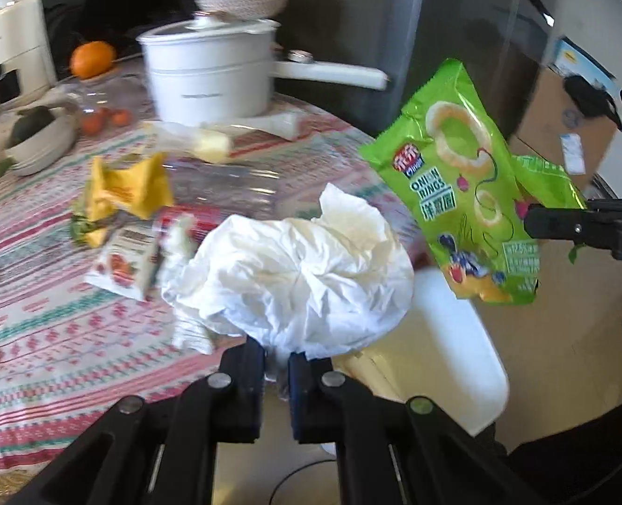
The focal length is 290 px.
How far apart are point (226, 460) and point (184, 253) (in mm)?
166

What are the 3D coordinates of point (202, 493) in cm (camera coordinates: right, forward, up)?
(-1.9, 3.8, -4.7)

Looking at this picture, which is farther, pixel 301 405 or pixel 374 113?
pixel 374 113

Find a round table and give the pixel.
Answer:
[30, 333]

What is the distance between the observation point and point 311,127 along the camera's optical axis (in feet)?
1.475

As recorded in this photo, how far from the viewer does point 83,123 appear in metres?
0.375

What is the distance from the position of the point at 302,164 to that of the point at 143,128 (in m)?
0.311

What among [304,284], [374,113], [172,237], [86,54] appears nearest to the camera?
[304,284]

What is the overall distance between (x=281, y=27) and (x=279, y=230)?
870 mm

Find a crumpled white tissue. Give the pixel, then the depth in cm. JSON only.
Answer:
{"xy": [301, 281], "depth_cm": 8.9}

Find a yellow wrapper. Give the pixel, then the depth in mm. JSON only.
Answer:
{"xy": [131, 188], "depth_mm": 229}

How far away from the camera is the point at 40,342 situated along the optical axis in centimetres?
17.5

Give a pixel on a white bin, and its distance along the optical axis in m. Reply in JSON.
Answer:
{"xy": [442, 356], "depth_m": 0.314}

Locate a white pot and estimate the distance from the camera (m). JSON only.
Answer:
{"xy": [210, 75], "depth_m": 0.339}

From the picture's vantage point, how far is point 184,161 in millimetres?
287

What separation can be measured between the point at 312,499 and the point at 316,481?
16 mm

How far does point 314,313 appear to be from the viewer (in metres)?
0.089

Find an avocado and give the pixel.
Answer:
(32, 124)

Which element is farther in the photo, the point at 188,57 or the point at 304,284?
the point at 188,57

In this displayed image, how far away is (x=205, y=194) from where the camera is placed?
27.7cm

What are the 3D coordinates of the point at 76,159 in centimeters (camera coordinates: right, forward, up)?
(-39.9, 35.5, 16.6)

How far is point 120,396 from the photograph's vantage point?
6.84 inches

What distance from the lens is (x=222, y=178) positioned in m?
0.284
